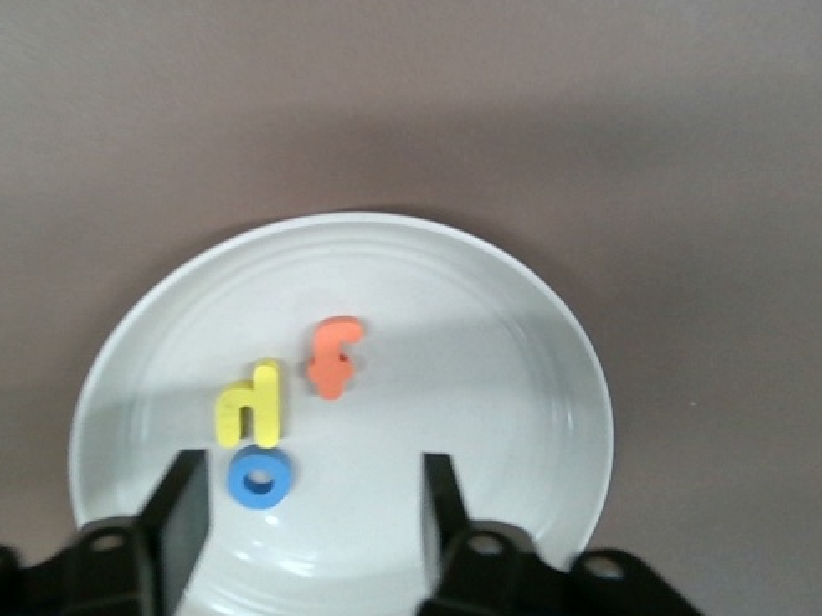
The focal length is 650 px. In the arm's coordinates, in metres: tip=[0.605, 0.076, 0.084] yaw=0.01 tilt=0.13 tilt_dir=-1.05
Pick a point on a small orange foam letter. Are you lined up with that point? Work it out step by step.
Small orange foam letter: at (328, 367)
Spot straight below the gripper: (315, 361)
Offset right in the image ≈ 0.005 m
Offset up in the image ≈ -0.002 m
Image right, in the arm's axes = (cos(yaw), sin(yaw)) = (cos(0.01), sin(0.01)) = (1.000, 0.010)
Image up, in the arm's axes = (-sin(yaw), cos(yaw)) = (-0.010, 1.000)
Move = offset right * image right + offset up * image up = 0.005 * (1.000, 0.010) + (-0.002) * (-0.010, 1.000) = (0.005, -0.002) m
Goal = tip + move = (0.605, 0.076) + (0.005, -0.002) = (0.610, 0.074) m
Length of the move = sqrt(0.005^2 + (-0.002)^2) = 0.005 m
Lined up (within 0.02 m)? 0.005 < 0.02, so yes
